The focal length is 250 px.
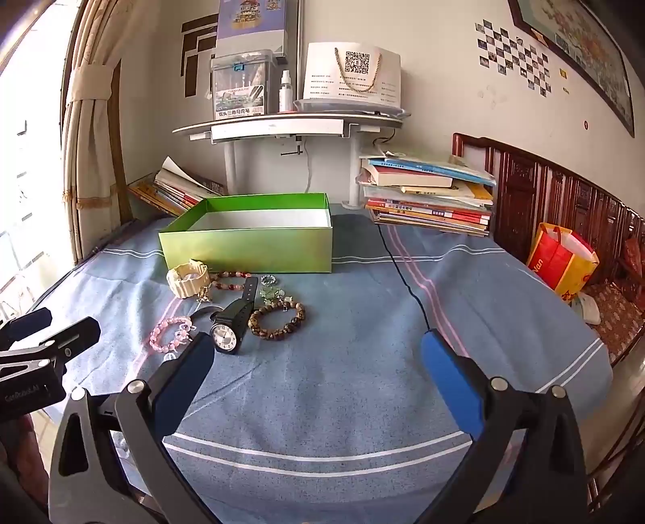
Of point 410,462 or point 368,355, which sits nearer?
point 410,462

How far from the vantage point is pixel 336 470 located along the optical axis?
13.2 cm

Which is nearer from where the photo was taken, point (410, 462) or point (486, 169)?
point (410, 462)

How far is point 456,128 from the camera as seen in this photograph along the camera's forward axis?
61.3cm

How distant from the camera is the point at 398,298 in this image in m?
0.318

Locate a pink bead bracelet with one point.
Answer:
[169,332]

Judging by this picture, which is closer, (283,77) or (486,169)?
(283,77)

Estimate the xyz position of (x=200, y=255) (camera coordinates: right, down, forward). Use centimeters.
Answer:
(-18.1, -1.0, 35.1)

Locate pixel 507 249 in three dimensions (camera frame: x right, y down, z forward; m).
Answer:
(0.720, -0.049, 0.747)

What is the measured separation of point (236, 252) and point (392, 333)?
0.241 meters

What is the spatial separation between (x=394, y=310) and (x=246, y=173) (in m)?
0.606

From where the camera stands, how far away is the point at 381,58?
1.428 feet

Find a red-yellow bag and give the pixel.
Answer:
(560, 258)

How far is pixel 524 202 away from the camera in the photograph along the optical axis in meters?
0.680

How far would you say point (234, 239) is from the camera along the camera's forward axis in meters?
0.339

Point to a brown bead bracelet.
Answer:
(278, 320)

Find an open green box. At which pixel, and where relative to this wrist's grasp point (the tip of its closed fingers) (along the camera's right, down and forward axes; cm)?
(250, 246), offset (-9.9, -5.9, 21.6)

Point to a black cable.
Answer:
[402,278]

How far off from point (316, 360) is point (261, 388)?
0.203ft

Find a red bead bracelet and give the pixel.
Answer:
(231, 279)

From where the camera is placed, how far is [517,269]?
0.373m

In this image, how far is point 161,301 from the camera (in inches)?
11.87

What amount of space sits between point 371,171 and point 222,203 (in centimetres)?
33.3
